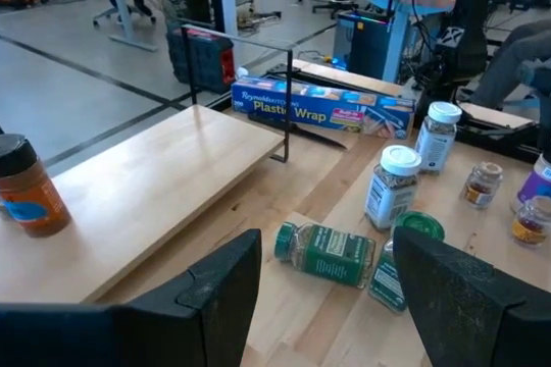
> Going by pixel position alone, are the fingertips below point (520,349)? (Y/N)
N.
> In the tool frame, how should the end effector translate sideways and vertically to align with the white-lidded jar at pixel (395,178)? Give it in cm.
To center the white-lidded jar at pixel (395,178) on the tool axis, the gripper moves 10.6 centimetres to the right and 6.7 centimetres down.
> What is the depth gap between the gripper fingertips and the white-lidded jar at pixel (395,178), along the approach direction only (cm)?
In the gripper's forward direction, the gap from the tips to the white-lidded jar at pixel (395,178) measures 26.6 centimetres.
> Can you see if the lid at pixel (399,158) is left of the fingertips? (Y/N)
N
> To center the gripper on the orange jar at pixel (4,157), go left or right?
With respect to the fingers, the orange jar at pixel (4,157) is located on the left.
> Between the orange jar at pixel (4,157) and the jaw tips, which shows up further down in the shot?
In the shot, the jaw tips appear further down.
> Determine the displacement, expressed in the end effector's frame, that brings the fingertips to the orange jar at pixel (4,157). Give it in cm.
Using the gripper's own axes, the move from the fingertips to the orange jar at pixel (4,157) is 27.0 centimetres to the left, 2.0 centimetres down and 18.6 centimetres forward.
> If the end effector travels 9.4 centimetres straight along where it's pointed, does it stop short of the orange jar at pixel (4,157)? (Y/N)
Y
